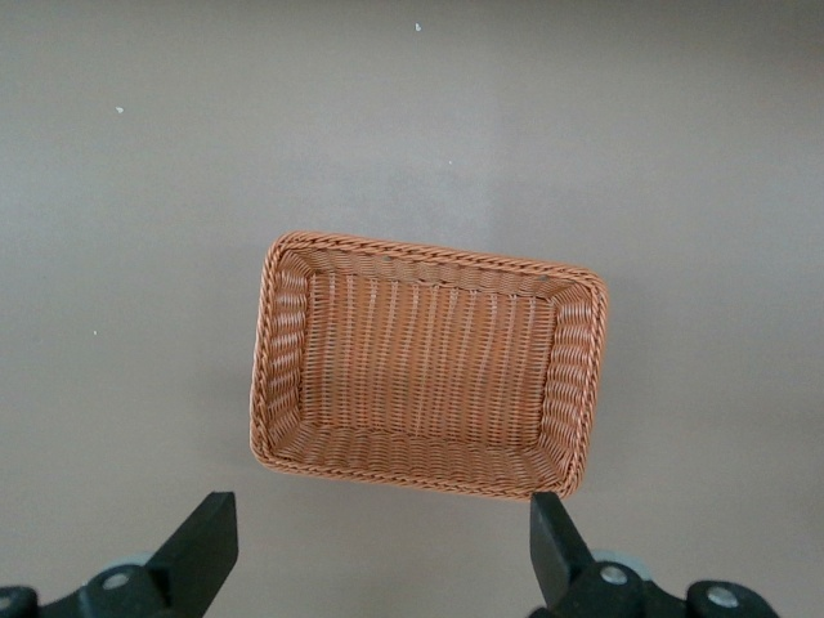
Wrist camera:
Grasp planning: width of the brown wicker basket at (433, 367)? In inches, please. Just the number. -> 9.4
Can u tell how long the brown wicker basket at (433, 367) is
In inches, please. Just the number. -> 13.4
